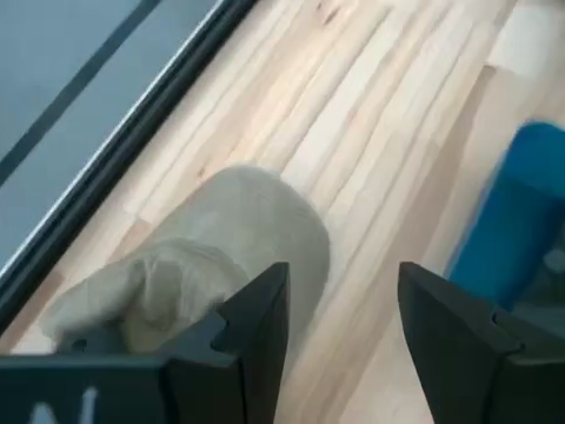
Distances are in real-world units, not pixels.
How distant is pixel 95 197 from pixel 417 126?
0.30 meters

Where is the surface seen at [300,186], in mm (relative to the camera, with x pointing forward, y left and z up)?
(340, -17, 22)

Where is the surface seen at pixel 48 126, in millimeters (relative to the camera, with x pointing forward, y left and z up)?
(1562, 913, 335)

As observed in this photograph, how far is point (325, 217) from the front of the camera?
1.077 ft

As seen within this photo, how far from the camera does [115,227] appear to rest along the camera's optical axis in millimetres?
349

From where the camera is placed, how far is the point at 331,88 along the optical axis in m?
0.37

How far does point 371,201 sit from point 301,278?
0.09 meters

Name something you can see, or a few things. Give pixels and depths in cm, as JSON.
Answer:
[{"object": "beige hat", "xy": [220, 253], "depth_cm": 27.3}]

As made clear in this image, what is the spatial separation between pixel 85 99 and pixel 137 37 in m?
0.34

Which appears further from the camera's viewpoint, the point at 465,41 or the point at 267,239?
the point at 465,41

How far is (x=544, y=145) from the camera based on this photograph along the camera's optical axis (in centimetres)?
28.2

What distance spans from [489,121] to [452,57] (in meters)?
0.08

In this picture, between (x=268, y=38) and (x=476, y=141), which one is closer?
(x=476, y=141)

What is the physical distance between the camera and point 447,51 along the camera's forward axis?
369 millimetres

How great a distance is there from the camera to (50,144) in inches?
60.25

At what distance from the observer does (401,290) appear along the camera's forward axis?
3.88 inches

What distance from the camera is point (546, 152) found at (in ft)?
0.94

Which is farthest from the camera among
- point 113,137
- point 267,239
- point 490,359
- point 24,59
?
point 24,59
